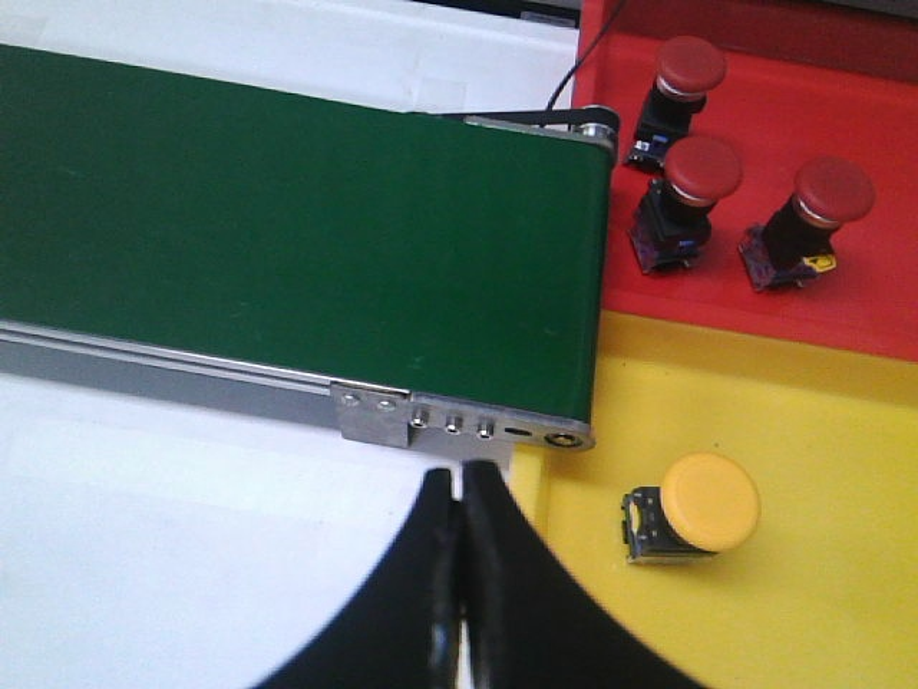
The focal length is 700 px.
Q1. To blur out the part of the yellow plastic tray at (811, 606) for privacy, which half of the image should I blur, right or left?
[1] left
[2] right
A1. [2]

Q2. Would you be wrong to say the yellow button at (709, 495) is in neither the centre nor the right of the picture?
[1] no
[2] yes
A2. [2]

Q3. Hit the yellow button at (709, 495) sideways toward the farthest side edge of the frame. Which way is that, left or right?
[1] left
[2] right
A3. [1]

